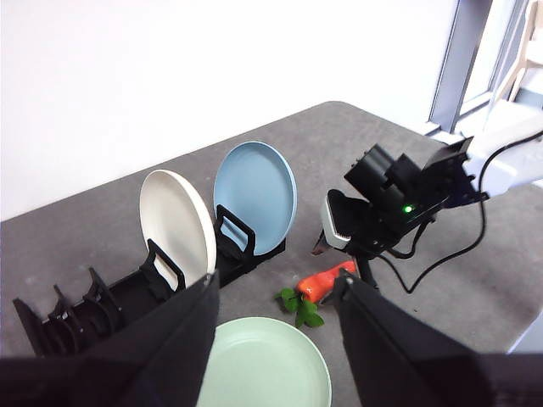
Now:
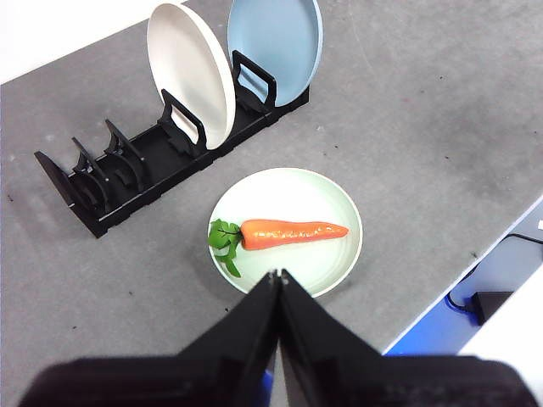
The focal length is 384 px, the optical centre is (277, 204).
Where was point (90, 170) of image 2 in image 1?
[65, 316]
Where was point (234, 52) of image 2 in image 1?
[218, 206]
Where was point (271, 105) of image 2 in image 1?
[250, 254]
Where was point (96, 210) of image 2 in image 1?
hidden
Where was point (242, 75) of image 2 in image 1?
[224, 226]
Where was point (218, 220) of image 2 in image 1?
hidden
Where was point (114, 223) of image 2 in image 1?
hidden
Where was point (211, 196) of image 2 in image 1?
hidden
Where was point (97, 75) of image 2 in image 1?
[88, 220]
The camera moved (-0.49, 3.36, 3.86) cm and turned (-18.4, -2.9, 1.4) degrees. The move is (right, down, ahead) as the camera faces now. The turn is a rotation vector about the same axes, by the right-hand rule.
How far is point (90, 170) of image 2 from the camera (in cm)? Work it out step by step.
Same point in image 1: (65, 316)
Lens distortion: small
With the camera's turn undone = (65, 316) rotated by (18.4, 2.9, -1.4) degrees = (99, 193)
Shift in y = 193 − 170 = 23 px
Pixels from centre = 193 − 204 = -11 px
Depth = (focal length × move down − pixels from centre × move ahead) ÷ shift = (384 × 3.36 − (-11) × 3.86) ÷ 23 = (1290.24 − (-42.46)) ÷ 23 = 1332.7 ÷ 23 = 57.9 cm
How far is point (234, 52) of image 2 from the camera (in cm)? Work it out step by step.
Same point in image 1: (218, 206)
Lens distortion: small
With the camera's turn undone = (218, 206) rotated by (18.4, 2.9, -1.4) degrees = (234, 80)
Shift in y = 80 − 52 = 28 px
Pixels from centre = 80 − 204 = -124 px
Depth = (focal length × move down − pixels from centre × move ahead) ÷ shift = (384 × 3.36 − (-124) × 3.86) ÷ 28 = (1290.24 − (-478.64)) ÷ 28 = 1768.88 ÷ 28 = 63.2 cm
